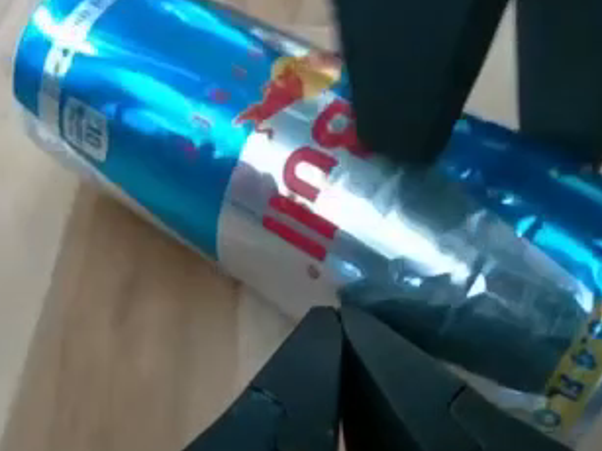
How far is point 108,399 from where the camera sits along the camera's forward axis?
12.9cm

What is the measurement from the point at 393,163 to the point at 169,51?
49mm

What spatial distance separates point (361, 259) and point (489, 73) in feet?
0.475

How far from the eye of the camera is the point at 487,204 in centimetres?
10.2

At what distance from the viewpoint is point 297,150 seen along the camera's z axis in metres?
0.110

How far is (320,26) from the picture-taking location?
0.241m

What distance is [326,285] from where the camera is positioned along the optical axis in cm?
10.9

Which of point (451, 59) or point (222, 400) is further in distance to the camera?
point (222, 400)

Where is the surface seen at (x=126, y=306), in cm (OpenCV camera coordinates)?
(-4.0, 1.9, 14.6)

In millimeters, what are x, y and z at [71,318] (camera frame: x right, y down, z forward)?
(-52, 21, 142)

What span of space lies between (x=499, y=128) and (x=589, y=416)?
5.0cm

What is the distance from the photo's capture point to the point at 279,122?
0.112 meters

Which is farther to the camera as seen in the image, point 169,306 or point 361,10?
point 169,306

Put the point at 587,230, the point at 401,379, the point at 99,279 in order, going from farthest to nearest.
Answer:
the point at 99,279, the point at 587,230, the point at 401,379

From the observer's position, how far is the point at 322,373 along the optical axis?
7.8 centimetres

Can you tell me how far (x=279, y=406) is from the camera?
0.069m

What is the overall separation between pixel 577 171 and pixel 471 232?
23mm

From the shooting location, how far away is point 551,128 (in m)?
0.133

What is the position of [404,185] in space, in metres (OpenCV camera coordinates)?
(0.017, -0.007, 0.105)

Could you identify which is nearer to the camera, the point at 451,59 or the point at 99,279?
the point at 451,59

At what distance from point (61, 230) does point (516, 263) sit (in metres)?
0.113

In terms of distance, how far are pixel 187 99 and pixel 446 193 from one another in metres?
0.050

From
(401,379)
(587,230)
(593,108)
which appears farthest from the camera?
(593,108)
